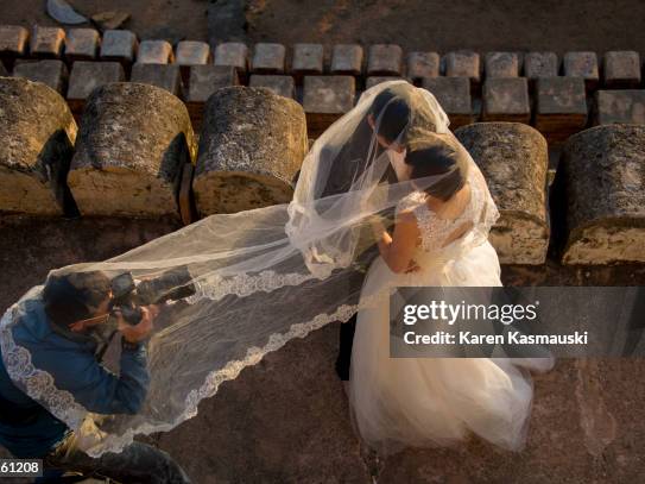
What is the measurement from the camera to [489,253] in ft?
11.8

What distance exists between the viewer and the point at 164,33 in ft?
23.3

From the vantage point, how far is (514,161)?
373 cm

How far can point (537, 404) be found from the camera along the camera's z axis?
3721 mm

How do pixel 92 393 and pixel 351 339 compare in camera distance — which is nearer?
pixel 92 393

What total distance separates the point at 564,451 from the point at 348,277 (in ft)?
3.97

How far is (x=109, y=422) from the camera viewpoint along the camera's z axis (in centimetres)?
328

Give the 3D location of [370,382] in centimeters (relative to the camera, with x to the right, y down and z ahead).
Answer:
(21, 61, 360)

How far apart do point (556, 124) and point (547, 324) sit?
1.63 meters

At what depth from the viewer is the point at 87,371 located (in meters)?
2.94

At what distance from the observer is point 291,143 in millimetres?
3903

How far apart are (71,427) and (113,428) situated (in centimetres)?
23

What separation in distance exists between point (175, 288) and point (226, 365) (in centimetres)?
39

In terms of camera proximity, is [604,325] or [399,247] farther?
[604,325]

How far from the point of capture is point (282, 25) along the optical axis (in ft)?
23.3

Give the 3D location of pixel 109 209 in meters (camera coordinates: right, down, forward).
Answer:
(-1.05, -0.16, 4.12)

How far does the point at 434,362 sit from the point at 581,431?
0.76 metres

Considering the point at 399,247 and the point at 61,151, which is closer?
the point at 399,247

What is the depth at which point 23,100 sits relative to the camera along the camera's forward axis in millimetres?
3952

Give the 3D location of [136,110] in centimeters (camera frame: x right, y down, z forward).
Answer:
(-88, -63, 395)

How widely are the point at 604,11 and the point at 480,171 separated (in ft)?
13.6
